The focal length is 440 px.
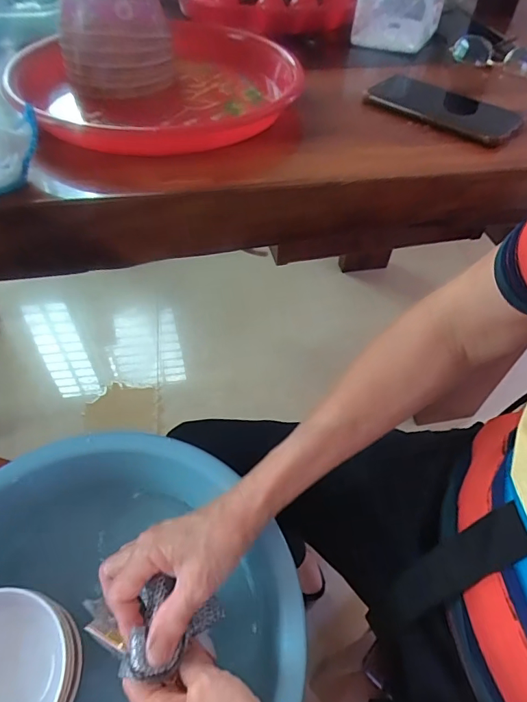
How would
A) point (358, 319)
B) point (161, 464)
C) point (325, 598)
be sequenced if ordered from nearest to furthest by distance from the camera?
point (161, 464)
point (325, 598)
point (358, 319)

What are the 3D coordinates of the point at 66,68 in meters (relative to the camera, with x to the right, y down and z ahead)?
(-0.204, -0.294, 0.458)

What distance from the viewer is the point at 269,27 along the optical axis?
659mm

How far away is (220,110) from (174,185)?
0.477 ft

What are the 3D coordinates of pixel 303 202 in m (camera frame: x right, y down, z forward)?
(0.035, -0.129, 0.383)

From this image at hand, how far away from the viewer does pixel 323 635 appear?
2.487 ft

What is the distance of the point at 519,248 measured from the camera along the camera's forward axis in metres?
0.284

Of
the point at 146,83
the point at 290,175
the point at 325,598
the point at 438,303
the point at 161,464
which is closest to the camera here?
the point at 438,303

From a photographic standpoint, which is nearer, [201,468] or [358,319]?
[201,468]

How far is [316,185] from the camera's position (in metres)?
0.383

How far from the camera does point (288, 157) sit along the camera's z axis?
40.5 cm

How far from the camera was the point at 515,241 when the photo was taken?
290 mm

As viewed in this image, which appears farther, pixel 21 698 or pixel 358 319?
pixel 358 319

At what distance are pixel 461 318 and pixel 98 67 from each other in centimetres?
42.6

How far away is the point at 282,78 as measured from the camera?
0.492 m

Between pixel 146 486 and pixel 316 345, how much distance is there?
3.199 ft

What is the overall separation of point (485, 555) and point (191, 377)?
952 millimetres

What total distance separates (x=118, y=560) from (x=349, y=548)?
0.210m

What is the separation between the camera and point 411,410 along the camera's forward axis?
353 millimetres

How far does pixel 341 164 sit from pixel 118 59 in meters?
0.255

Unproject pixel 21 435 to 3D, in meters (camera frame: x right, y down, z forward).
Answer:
(-0.580, 0.204, 1.059)

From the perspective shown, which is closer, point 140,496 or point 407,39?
point 140,496

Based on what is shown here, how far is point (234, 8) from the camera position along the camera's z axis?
58.8 centimetres
